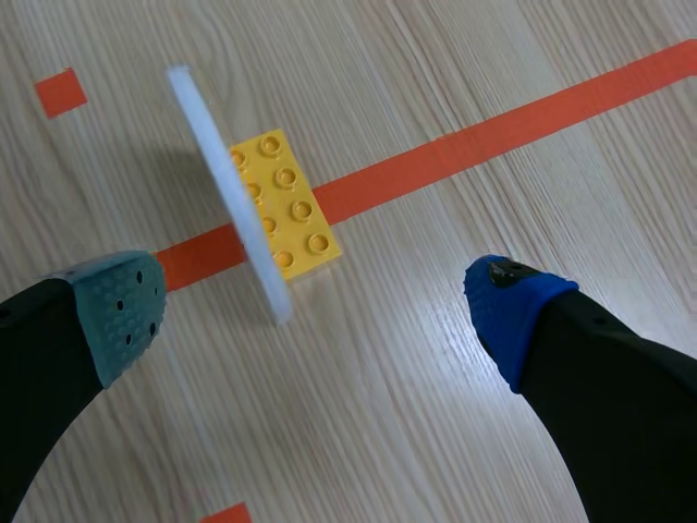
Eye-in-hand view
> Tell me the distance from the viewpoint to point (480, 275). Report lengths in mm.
108 mm
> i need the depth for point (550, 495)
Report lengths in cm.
19.4 cm
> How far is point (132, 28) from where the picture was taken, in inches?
8.5 in
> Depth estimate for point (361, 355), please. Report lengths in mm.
198 mm
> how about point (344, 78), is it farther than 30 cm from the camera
no
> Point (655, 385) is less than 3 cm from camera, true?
no
